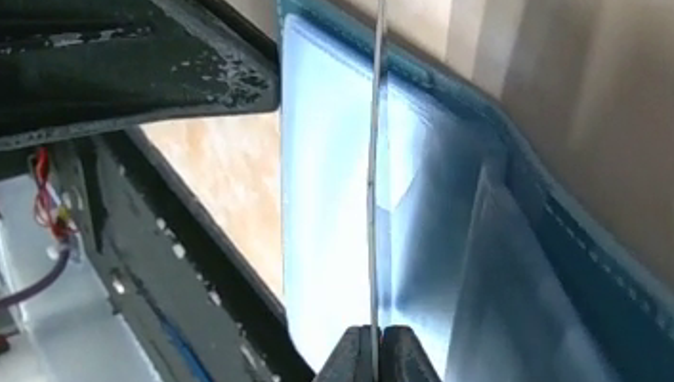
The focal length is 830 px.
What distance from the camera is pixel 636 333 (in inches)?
5.23

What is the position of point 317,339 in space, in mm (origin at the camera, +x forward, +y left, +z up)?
(218, 5, -39)

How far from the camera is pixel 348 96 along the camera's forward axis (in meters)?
0.178

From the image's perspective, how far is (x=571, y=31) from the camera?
0.130m

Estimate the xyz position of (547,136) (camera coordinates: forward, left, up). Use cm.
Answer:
(14.2, -3.7, 0.9)

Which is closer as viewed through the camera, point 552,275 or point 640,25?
point 640,25

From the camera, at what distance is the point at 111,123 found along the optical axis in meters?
0.206

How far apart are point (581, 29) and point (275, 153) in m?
0.129

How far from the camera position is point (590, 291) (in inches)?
5.51

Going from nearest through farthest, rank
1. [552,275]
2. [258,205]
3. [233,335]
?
[552,275] < [258,205] < [233,335]

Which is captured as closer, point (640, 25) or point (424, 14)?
point (640, 25)

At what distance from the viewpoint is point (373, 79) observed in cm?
16.6

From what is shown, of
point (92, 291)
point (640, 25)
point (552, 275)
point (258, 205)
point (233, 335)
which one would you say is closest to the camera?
point (640, 25)

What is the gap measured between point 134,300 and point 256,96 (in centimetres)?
25.5

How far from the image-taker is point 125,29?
19.8 cm

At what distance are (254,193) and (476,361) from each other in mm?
119

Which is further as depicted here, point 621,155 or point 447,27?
point 447,27

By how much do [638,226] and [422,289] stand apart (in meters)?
0.055

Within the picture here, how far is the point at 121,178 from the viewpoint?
15.88 inches

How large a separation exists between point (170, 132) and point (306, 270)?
0.130m

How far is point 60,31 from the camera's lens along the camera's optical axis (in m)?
0.195

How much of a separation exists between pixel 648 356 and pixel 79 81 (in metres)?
0.144

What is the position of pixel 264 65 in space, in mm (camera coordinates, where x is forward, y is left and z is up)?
(207, 17, 31)
